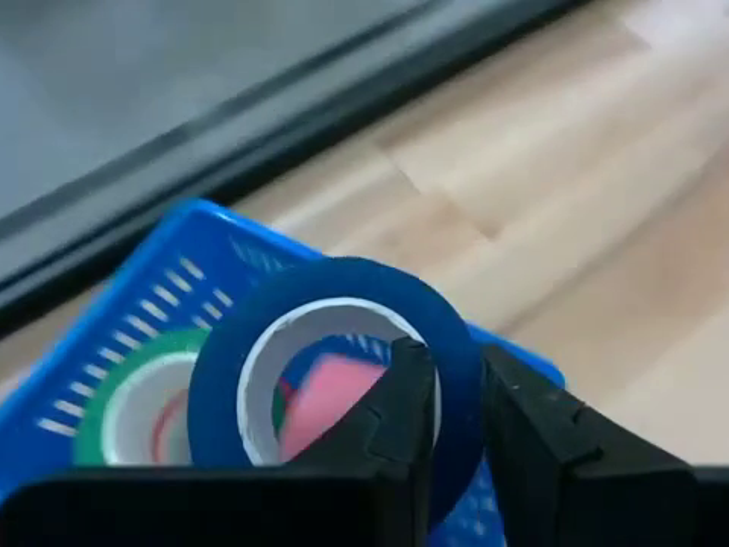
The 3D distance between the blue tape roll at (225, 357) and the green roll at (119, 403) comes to 8.3 cm.
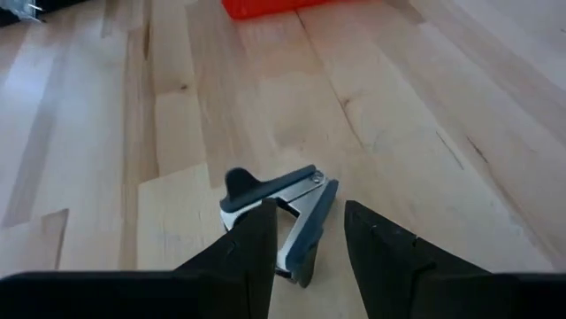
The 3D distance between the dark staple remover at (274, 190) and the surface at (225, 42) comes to 16.9 cm.
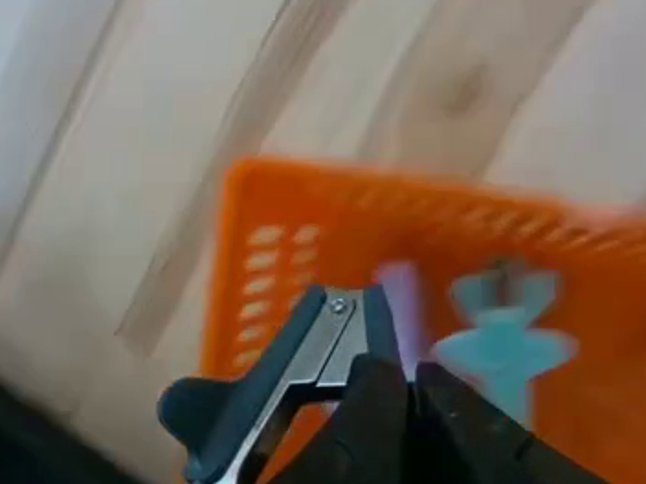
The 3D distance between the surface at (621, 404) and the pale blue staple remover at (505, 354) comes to 6.9 cm.
